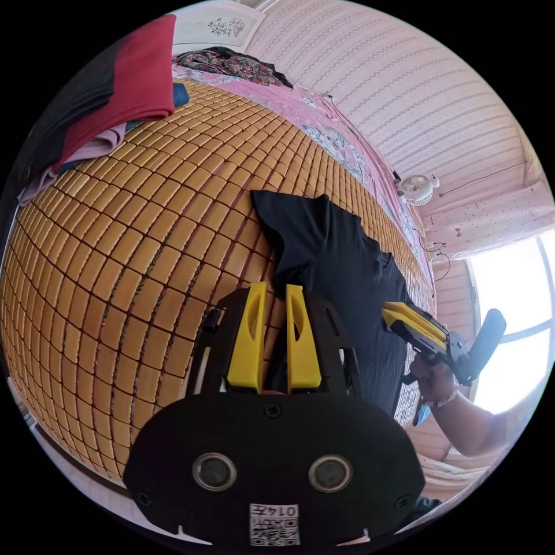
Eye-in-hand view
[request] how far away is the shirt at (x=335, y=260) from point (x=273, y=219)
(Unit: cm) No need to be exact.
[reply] 13
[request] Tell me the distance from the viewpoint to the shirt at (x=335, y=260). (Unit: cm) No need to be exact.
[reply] 27
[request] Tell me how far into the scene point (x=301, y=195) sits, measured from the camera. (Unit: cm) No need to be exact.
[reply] 27
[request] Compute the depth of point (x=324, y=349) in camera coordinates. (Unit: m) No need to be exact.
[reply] 0.07
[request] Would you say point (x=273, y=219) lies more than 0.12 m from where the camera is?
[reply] Yes
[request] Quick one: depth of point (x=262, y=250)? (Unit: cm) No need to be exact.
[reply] 20
